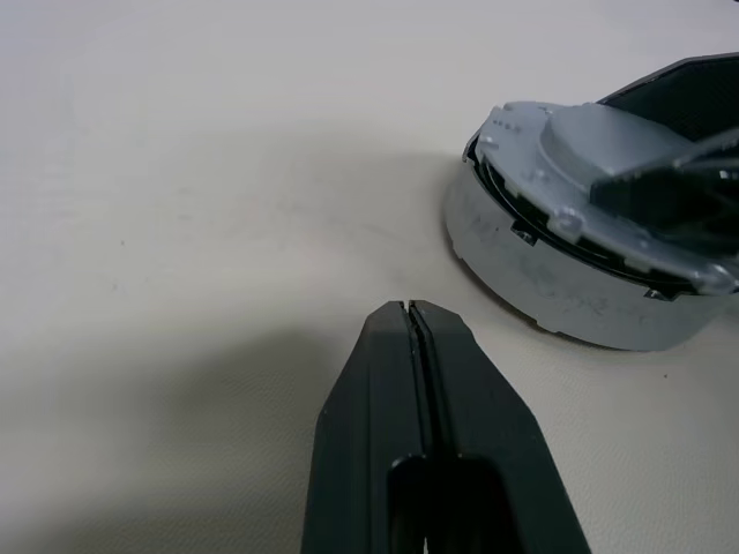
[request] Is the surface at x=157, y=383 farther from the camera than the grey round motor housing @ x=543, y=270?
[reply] no
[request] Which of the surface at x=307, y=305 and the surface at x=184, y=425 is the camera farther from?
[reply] the surface at x=307, y=305
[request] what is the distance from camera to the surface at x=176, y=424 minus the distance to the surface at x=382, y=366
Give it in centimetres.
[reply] 2 cm
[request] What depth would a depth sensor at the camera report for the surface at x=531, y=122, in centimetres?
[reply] 14 cm
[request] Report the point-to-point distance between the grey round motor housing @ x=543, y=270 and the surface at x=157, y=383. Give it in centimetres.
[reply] 10 cm
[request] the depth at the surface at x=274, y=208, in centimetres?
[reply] 14 cm
